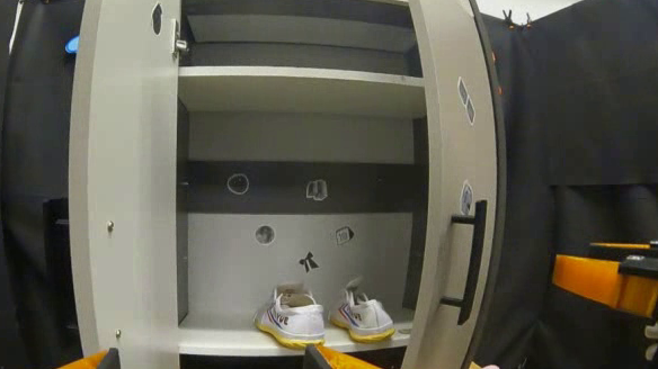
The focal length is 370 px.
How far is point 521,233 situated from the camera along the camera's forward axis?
106.7 cm

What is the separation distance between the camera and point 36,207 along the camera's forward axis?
0.718 metres

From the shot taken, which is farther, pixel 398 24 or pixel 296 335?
pixel 398 24

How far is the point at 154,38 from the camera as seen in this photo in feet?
1.032

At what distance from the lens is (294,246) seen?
2.343 feet

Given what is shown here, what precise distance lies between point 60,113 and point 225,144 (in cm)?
54.4

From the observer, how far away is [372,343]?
0.469 meters

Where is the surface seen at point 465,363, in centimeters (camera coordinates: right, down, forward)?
(23.8, 30.3, 47.3)

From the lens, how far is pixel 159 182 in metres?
0.346

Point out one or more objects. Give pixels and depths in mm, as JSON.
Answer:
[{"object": "grey shoe cabinet", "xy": [296, 92], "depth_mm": 542}]

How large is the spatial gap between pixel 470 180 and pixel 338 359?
0.315m

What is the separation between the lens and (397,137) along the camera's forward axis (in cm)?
77.6

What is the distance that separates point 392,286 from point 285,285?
0.243 metres

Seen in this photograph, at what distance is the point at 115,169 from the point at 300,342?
36.6 centimetres

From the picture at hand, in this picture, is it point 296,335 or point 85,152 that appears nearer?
point 85,152

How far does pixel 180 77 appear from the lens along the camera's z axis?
16.71 inches

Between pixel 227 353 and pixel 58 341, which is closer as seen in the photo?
pixel 227 353

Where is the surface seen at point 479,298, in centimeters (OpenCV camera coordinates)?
(23.1, 17.9, 47.2)
